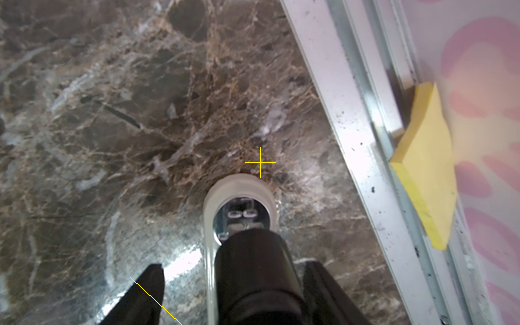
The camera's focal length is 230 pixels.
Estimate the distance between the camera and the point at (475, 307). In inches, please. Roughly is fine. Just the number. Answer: 11
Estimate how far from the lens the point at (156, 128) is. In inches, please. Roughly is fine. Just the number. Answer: 4
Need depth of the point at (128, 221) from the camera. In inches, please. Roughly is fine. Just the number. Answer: 4
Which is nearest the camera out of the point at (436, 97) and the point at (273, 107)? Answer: point at (273, 107)
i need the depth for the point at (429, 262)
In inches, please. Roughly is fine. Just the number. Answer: 8
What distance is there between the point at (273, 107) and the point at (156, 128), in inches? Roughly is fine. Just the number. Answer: 2
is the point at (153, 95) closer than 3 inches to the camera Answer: No.
